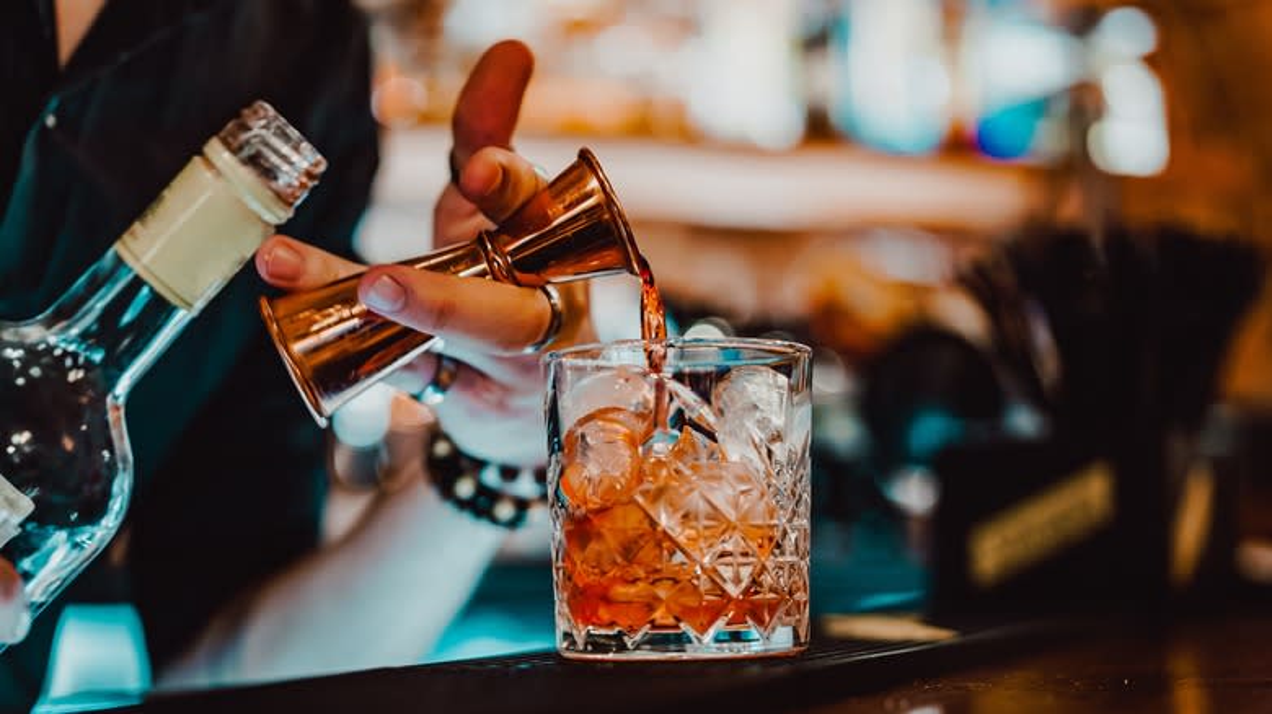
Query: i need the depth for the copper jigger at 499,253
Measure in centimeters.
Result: 62.8 cm.
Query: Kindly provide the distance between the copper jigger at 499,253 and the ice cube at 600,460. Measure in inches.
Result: 3.1 in.
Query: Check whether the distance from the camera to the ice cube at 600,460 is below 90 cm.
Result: Yep.
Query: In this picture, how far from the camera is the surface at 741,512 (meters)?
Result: 0.596 m.
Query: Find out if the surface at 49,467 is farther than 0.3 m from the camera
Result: Yep.
